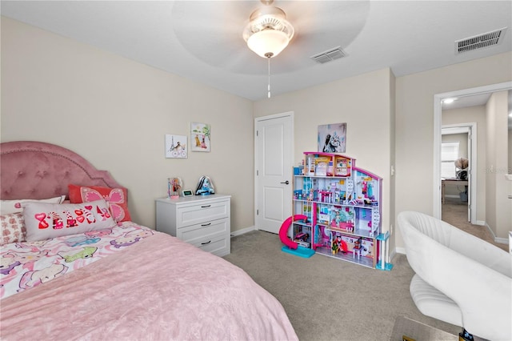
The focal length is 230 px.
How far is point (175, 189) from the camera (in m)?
3.174
